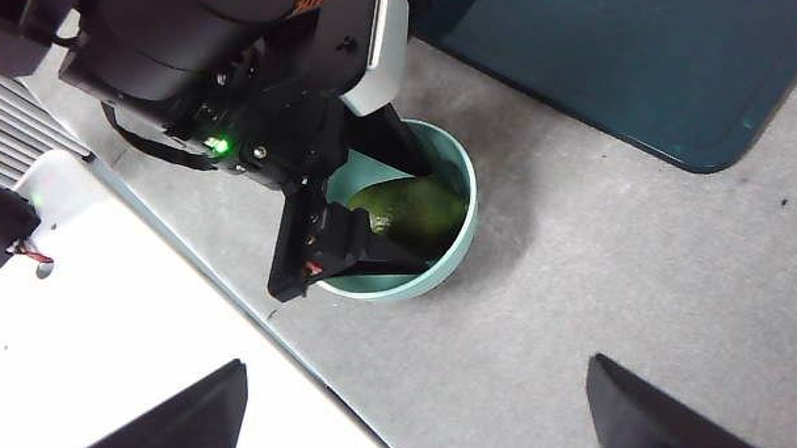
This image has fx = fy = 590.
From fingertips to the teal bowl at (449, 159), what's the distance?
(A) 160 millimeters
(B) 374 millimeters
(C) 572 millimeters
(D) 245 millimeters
D
